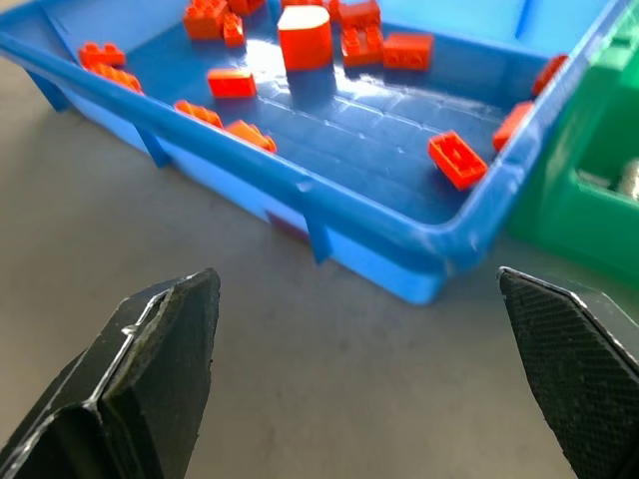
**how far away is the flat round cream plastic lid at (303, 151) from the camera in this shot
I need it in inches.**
I can't tell, because I don't see any flat round cream plastic lid.

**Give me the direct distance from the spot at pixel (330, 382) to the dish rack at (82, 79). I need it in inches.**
I can't find the dish rack in this picture.

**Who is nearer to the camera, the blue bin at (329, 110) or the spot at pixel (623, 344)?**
The spot at pixel (623, 344) sits closer.

